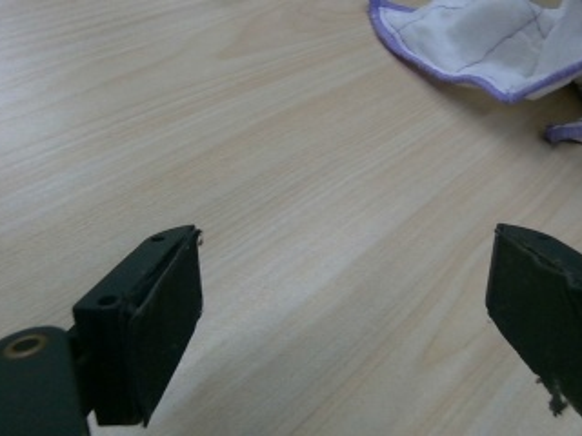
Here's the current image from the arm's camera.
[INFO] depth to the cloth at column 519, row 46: 22.8 cm
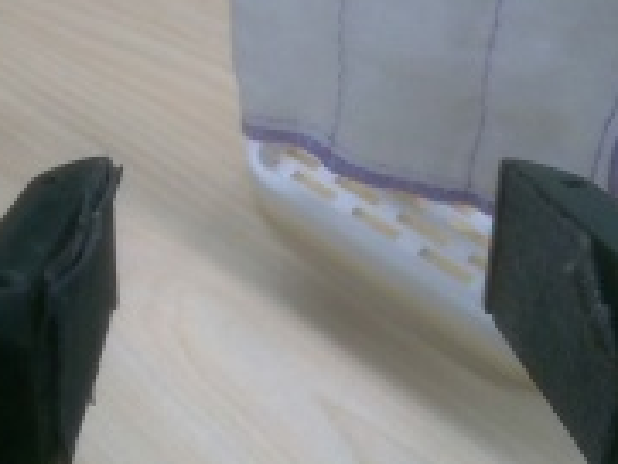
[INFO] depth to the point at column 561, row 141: 19.0 cm
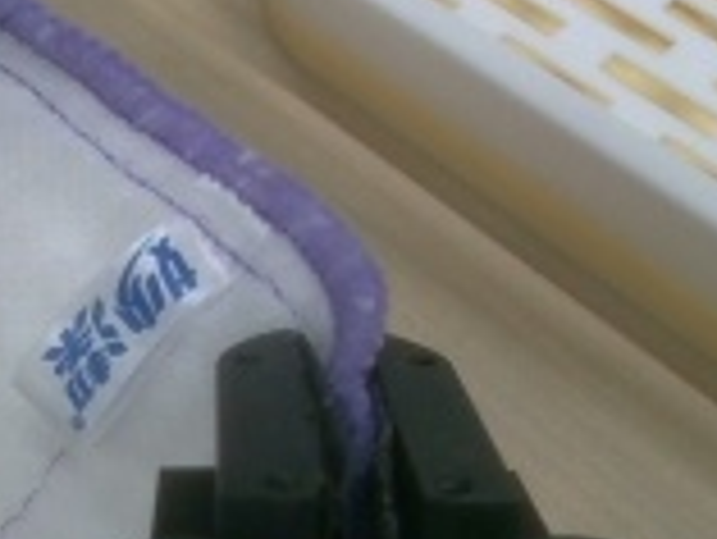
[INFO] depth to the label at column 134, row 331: 9.8 cm
